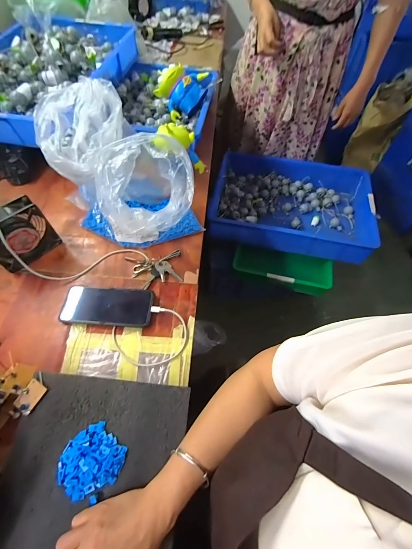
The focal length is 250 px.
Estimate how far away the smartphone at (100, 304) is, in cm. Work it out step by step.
Edge pixels: (63, 304), (151, 309)
Physical size across the view ~ 17.0 cm
Size in the image = sqrt((151 - 63)**2 + (309 - 304)**2) = 88 px
Depth = focal length * physical size / size in the image = 250 * 17.0 / 88 = 48.3 cm
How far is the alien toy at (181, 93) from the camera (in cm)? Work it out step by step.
Edge pixels: (157, 80), (205, 94)
Physical size across the view ~ 15.2 cm
Size in the image = sqrt((205 - 157)**2 + (94 - 80)**2) = 50 px
Depth = focal length * physical size / size in the image = 250 * 15.2 / 50 = 76.0 cm
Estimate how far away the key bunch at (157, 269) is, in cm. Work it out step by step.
Edge pixels: (125, 260), (181, 252)
Physical size across the view ~ 11.8 cm
Size in the image = sqrt((181 - 125)**2 + (260 - 252)**2) = 57 px
Depth = focal length * physical size / size in the image = 250 * 11.8 / 57 = 51.8 cm
